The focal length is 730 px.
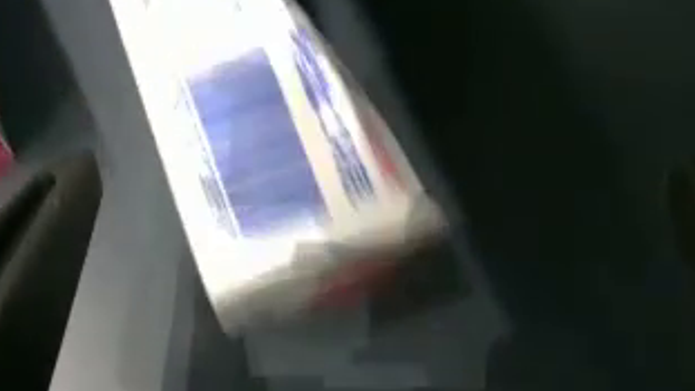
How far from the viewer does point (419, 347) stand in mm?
183

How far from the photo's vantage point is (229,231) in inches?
4.88

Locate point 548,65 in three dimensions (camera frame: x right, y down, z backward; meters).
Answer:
(0.056, -0.036, -0.210)

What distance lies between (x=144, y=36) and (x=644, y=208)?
0.141 meters

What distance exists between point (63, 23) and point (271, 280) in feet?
0.361

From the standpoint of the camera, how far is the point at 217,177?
0.413 ft

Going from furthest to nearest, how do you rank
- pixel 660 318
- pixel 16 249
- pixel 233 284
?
pixel 660 318
pixel 233 284
pixel 16 249

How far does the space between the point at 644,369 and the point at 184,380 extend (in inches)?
4.57

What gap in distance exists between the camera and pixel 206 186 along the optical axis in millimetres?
126

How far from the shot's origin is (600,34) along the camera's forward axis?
0.709 feet

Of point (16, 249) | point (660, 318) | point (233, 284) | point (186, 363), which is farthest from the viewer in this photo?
point (660, 318)

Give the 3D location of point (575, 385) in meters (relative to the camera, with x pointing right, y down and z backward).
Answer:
(0.057, 0.048, -0.189)

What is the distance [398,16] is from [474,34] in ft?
0.072

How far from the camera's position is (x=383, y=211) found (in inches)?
5.00

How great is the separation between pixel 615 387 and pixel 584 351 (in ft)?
0.039

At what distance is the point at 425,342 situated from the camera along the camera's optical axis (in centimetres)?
18.4

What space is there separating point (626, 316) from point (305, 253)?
0.359 ft

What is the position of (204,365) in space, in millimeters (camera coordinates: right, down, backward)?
(-34, 40, -173)

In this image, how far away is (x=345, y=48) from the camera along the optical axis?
204 mm

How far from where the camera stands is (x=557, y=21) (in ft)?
0.705

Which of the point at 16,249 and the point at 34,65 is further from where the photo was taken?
the point at 34,65

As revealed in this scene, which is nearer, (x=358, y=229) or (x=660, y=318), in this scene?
(x=358, y=229)
